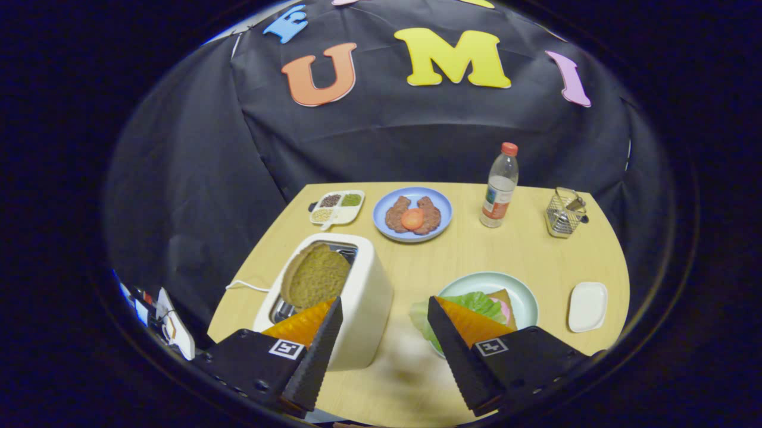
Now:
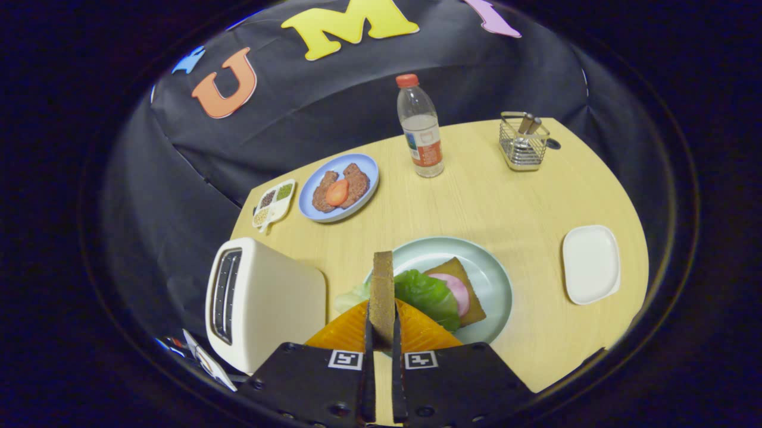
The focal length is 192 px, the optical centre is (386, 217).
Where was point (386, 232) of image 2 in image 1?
[451, 261]
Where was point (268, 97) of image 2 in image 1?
[358, 103]
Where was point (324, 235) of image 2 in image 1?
[393, 251]
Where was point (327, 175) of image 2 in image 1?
[400, 199]
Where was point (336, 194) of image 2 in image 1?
[411, 219]
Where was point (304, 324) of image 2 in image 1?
[377, 327]
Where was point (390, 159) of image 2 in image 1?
[458, 202]
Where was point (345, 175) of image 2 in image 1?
[419, 205]
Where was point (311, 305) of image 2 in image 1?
[384, 310]
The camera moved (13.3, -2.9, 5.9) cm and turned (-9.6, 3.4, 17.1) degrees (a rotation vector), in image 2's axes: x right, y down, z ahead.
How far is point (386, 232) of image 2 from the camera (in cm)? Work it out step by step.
In image 1: (451, 261)
Lens distortion: too large to triangulate
Depth ≈ 34.2 cm
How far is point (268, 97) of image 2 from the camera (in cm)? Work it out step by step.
In image 1: (358, 103)
Lens distortion: too large to triangulate
Depth ≈ 42.3 cm
